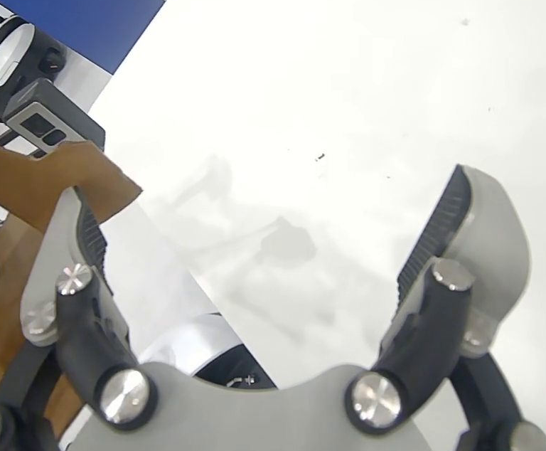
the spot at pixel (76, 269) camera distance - 0.088 metres
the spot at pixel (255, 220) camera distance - 0.402 metres
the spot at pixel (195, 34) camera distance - 0.524 metres
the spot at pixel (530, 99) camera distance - 0.307 metres
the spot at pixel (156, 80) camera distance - 0.542 metres
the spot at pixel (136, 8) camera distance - 1.240 metres
